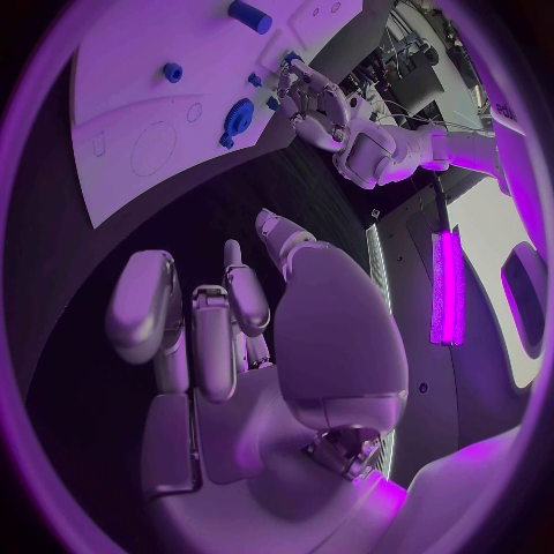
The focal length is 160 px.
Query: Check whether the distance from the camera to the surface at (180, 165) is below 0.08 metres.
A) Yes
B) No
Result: B
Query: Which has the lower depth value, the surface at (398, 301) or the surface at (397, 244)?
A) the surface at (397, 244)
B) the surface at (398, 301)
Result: B
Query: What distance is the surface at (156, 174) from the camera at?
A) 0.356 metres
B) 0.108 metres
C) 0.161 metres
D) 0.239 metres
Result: C
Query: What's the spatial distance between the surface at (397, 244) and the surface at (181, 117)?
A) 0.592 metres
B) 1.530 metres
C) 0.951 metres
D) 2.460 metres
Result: D
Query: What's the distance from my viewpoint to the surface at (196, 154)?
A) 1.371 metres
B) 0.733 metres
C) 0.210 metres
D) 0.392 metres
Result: C
